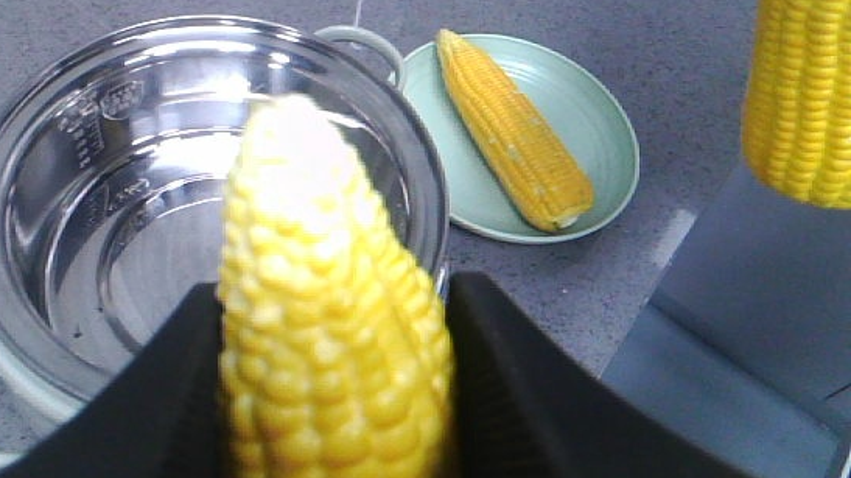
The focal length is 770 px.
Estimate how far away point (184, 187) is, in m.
0.479
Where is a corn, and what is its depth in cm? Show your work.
Pixel: (542, 176)
Endpoints: (437, 38), (573, 220)
Span in the image = sqrt((573 - 437)^2 + (220 - 38)^2) = 227 px
Physical span: about 17.3 cm
Distance from the camera = focal length * physical span / span in the image = 770 * 17.3 / 227 = 58.7 cm
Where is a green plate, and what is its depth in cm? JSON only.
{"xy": [579, 106], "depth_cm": 59.9}
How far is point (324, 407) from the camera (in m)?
0.095
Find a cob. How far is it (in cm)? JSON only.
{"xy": [797, 101], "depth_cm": 26.0}
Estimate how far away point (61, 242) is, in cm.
42.7
